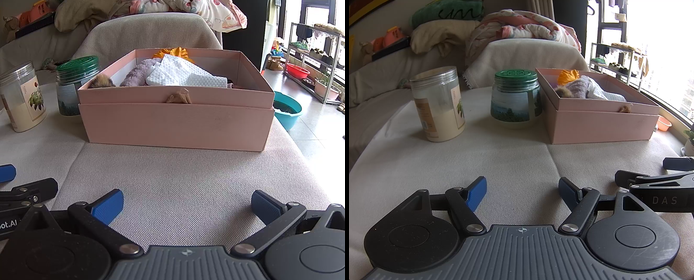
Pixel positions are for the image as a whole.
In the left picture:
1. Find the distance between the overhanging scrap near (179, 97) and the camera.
It's about 17.5 cm away.
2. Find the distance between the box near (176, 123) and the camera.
It's about 19.1 cm away.
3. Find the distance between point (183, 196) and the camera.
It's about 15.8 cm away.
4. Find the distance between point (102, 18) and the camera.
It's about 80.5 cm away.
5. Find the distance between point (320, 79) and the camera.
It's about 166.6 cm away.
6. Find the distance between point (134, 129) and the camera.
It's about 20.2 cm away.
